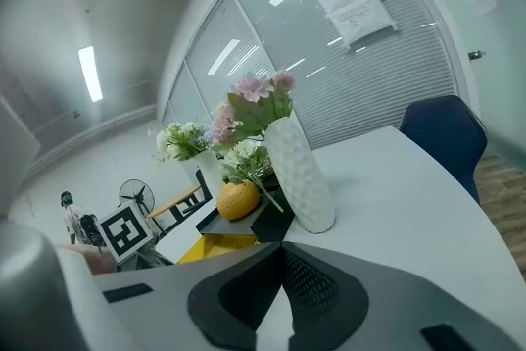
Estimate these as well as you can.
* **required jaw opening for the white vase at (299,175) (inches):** 2.6
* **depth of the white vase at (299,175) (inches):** 8.6
